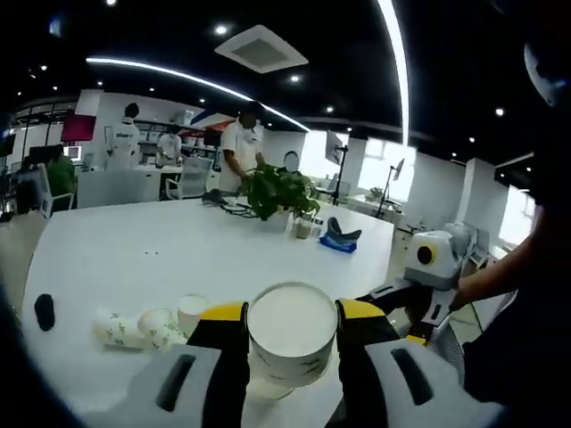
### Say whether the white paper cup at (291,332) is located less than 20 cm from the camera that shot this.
Yes

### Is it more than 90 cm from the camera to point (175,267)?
No

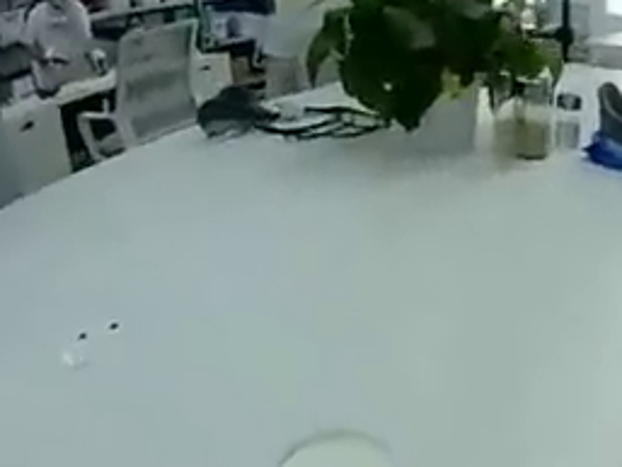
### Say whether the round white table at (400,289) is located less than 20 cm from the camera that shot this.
No

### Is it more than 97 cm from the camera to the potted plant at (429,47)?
No

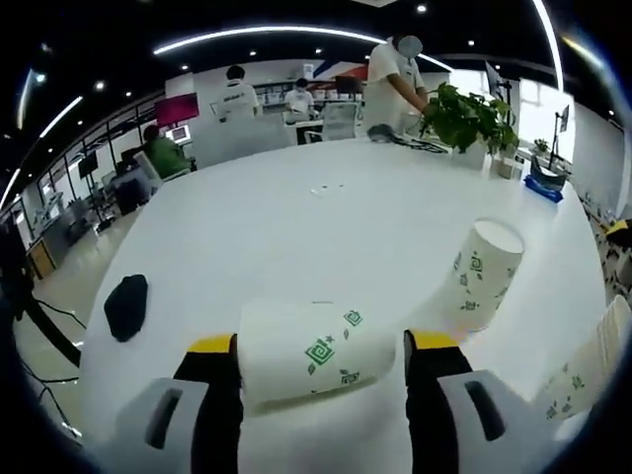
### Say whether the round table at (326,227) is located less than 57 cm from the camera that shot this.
Yes

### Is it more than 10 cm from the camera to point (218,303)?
Yes

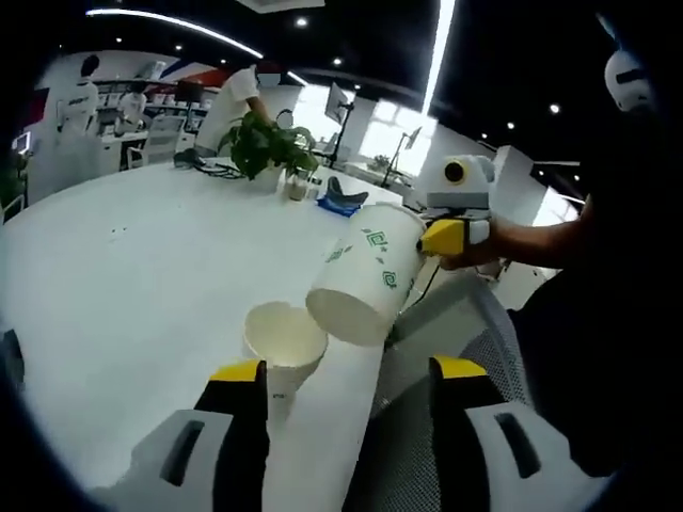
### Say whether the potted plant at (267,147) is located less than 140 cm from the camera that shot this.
Yes

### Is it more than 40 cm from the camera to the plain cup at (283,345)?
No

